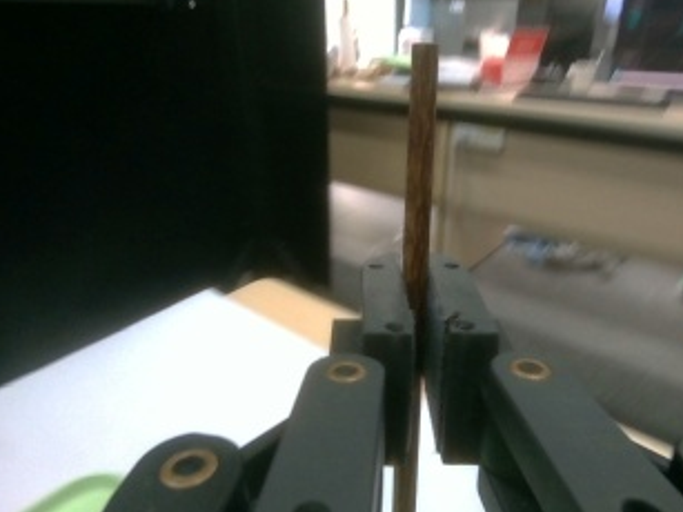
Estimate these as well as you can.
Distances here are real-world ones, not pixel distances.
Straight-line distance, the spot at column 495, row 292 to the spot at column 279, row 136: one hundred seventeen centimetres.
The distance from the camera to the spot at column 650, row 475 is five centimetres.
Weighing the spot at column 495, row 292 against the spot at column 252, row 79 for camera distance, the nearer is the spot at column 252, row 79.
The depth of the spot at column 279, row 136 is one hundred thirteen centimetres.
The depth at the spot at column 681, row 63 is one hundred sixty centimetres.
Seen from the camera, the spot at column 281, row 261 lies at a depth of one hundred twenty-one centimetres.
